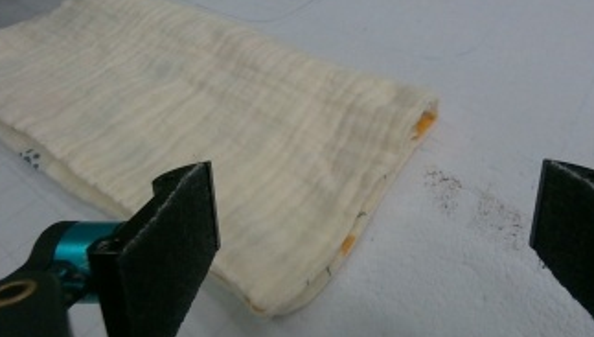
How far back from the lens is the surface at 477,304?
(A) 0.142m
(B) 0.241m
(A) 0.142m
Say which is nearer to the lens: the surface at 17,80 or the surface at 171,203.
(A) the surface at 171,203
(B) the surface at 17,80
(A) the surface at 171,203
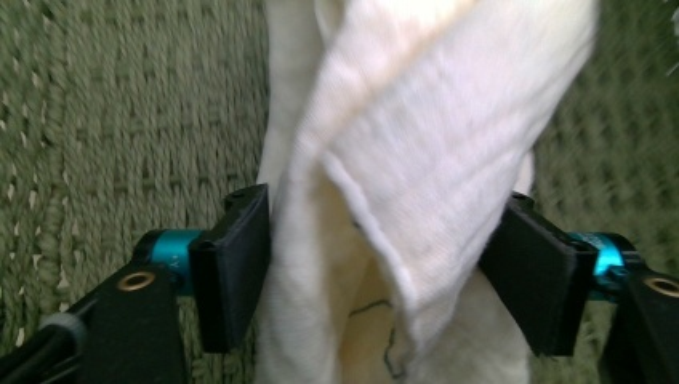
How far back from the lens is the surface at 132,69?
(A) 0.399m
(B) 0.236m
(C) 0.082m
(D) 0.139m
(D) 0.139m
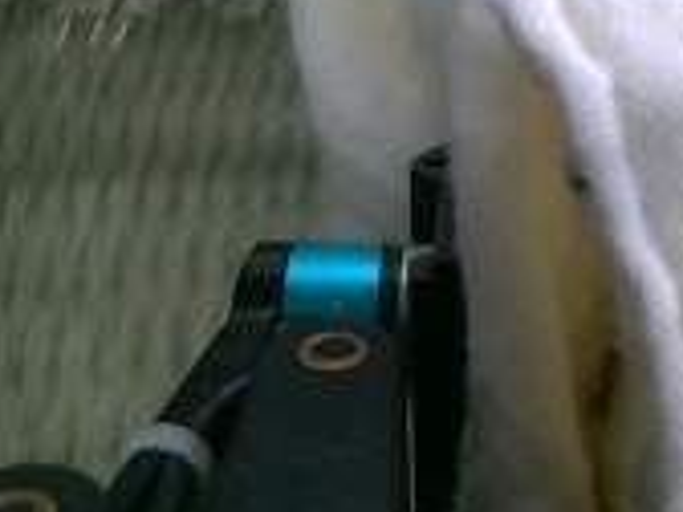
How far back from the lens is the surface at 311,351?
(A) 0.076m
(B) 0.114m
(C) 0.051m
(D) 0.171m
(A) 0.076m
